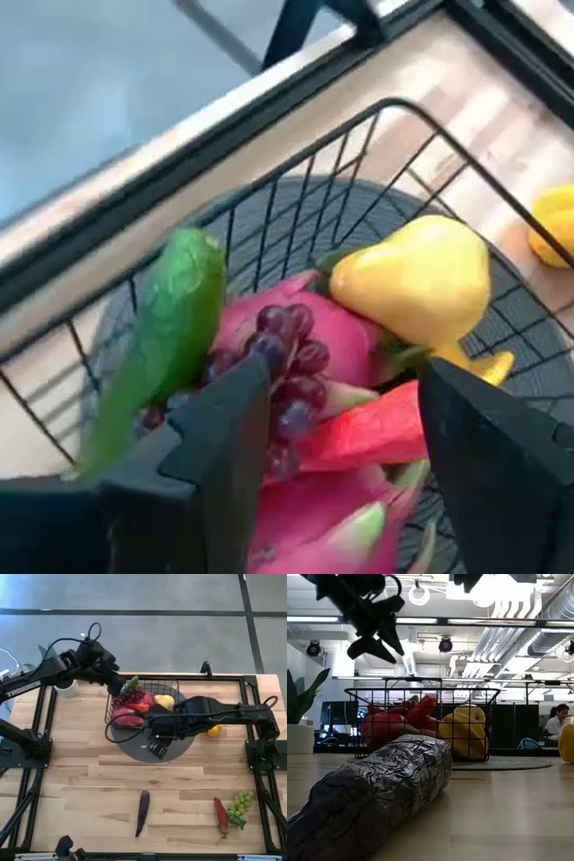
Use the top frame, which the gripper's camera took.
(1) How far is the basket at 542,341 from where the picture was taken?
Solution: about 42.9 cm
(2) Checking alignment with the basket at 542,341: does the arm go left or right?
Solution: right
